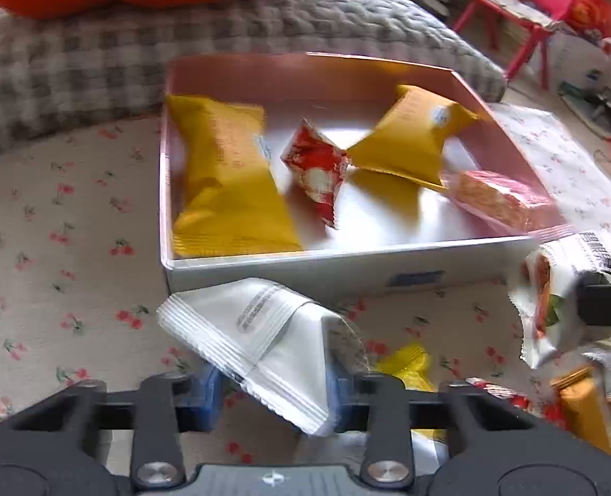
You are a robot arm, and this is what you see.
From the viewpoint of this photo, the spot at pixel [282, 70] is 11.6 inches away.
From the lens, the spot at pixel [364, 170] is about 11.0 inches away.
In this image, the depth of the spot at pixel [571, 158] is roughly 14.5 inches.
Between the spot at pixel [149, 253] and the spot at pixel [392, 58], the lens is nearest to the spot at pixel [149, 253].
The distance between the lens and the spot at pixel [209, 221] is 7.2 inches.
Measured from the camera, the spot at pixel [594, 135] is 46.1 inches away.
